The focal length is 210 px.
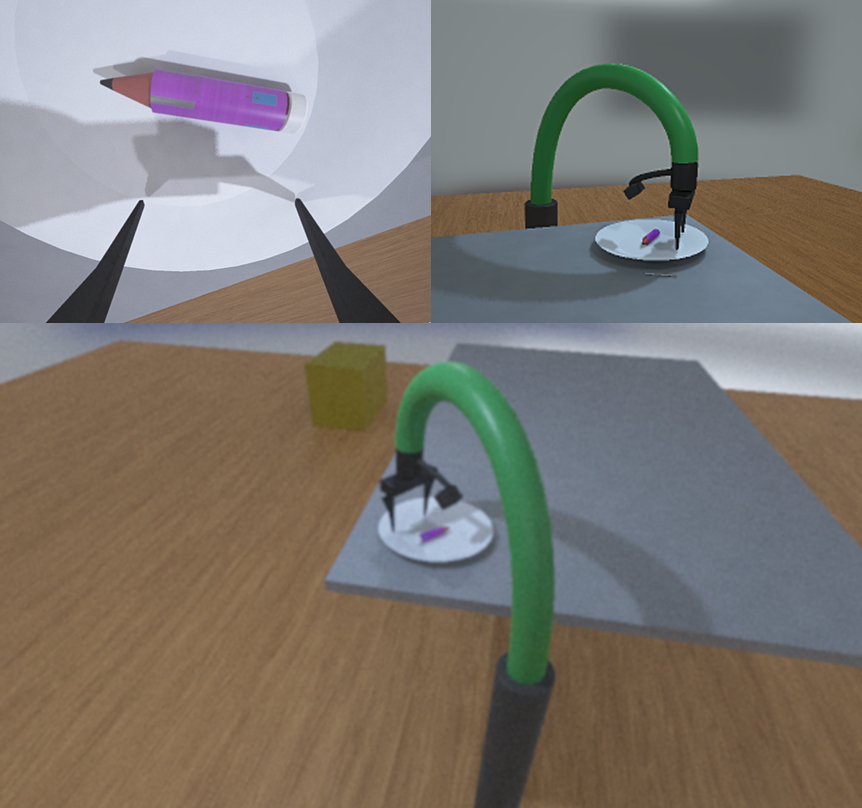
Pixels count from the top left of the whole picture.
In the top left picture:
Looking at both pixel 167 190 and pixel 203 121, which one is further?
pixel 167 190

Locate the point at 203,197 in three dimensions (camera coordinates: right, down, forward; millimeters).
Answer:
(-8, 24, 140)

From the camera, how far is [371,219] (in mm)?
164

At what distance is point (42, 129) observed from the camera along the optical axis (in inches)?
4.29

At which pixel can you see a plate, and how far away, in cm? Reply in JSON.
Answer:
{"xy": [200, 166], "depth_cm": 12.6}

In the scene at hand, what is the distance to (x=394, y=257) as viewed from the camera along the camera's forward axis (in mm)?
1938

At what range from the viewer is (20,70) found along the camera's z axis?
0.306ft

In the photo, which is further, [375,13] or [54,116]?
[54,116]

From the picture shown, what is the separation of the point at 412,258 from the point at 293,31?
9.074ft

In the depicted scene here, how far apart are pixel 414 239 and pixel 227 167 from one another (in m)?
2.464

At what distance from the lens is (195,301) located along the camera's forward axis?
2.315 meters

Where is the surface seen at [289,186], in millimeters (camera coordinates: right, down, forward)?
(46, 16, 131)

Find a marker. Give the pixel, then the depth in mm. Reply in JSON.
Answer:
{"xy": [213, 99], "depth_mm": 85}

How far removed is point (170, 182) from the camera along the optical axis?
0.132m

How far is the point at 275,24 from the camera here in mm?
86

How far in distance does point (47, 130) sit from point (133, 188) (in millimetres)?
54

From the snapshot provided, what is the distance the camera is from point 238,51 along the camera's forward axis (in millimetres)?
92

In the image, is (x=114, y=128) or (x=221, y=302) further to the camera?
(x=221, y=302)

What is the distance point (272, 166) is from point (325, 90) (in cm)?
4.9
